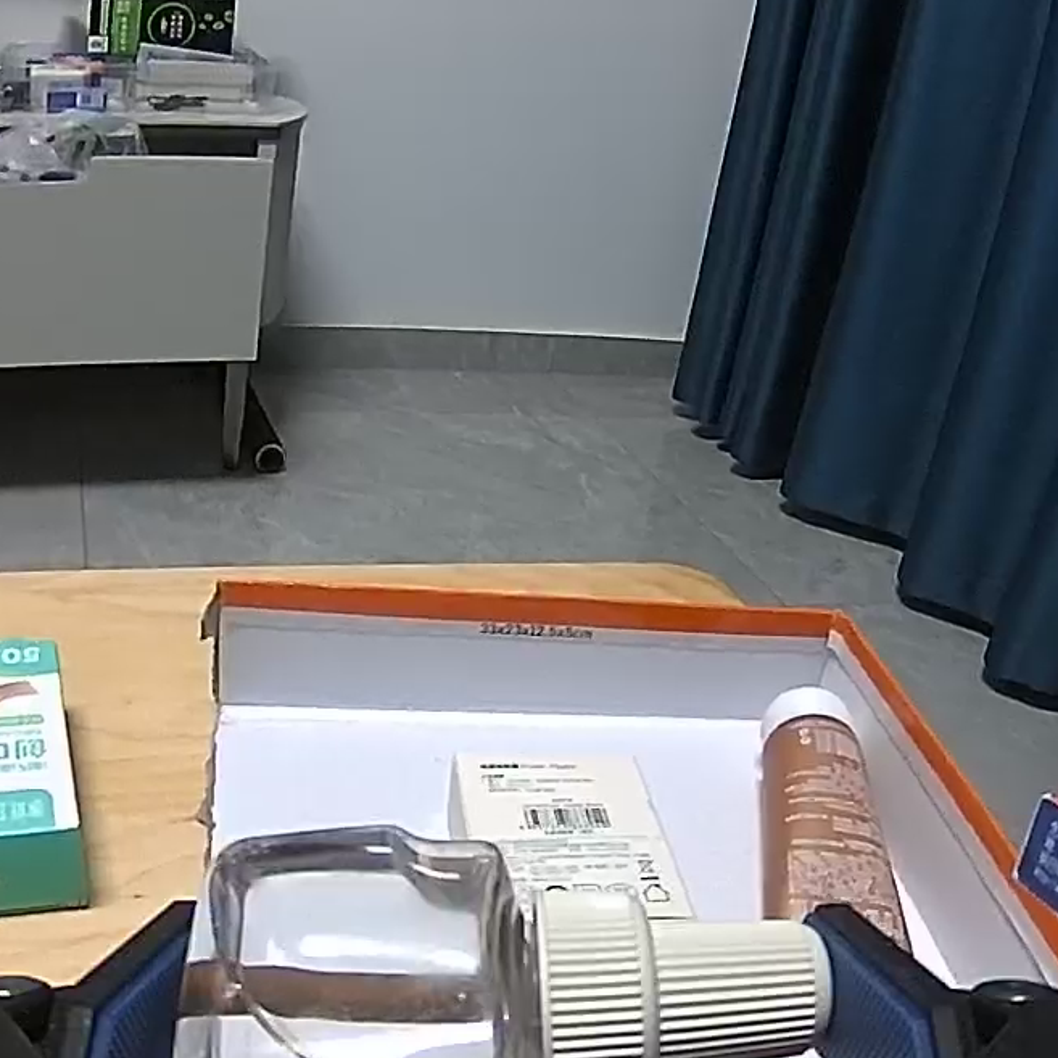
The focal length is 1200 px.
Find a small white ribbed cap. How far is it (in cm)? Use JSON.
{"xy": [640, 996], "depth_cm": 11.2}
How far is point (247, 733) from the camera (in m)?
0.412
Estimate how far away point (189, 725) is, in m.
0.414
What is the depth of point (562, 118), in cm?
172.7
